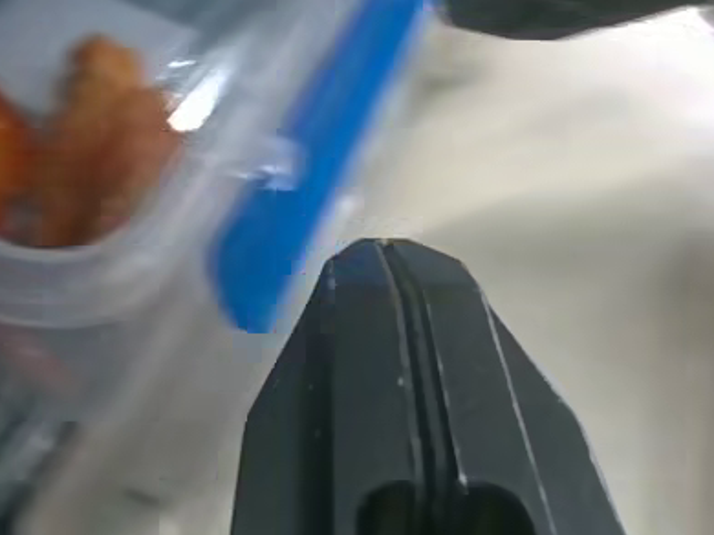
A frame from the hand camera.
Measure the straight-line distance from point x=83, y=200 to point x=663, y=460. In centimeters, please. 14.7
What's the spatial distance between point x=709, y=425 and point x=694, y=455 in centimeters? 0.9
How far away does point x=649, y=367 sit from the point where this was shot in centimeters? 18.6
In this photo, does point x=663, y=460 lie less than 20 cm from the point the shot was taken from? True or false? true
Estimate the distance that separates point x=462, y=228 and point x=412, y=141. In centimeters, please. 3.6
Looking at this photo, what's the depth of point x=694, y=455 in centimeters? 17.2
